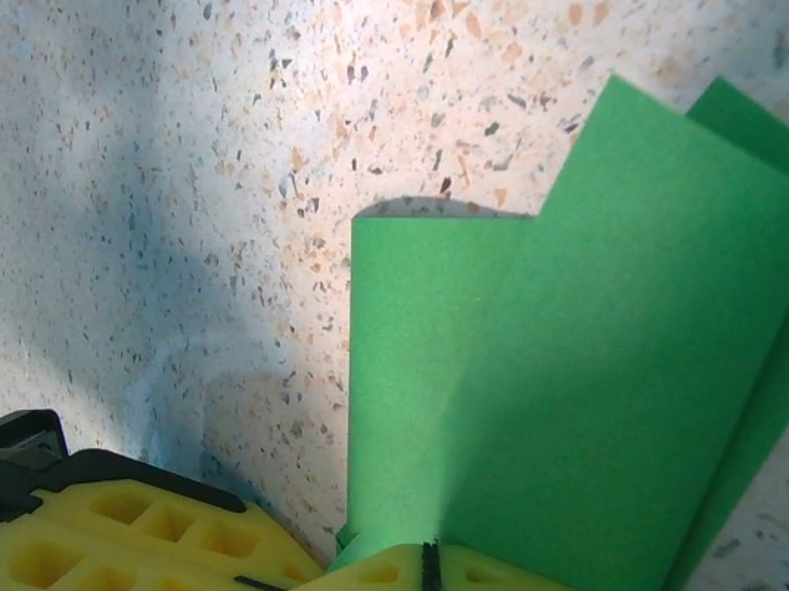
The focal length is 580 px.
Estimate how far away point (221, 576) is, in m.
0.10
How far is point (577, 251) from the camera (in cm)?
6.9
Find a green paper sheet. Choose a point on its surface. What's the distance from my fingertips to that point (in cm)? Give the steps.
Where the fingertips would meet: pixel (432, 574), depth ~ 9.3 cm
Green paper sheet: pixel (567, 464), depth ~ 7.2 cm
Ahead = object depth - fingertip depth = 7.2 - 9.3 = -2.1 cm
Right of the fingertips ~ 1.7 cm
Down from the fingertips ~ -2.1 cm
Distance = sqrt(ahead**2 + right**2 + down**2) = sqrt((-2.1)**2 + 1.7**2 + (-2.1)**2) = 3.4 cm
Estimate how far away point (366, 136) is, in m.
0.09
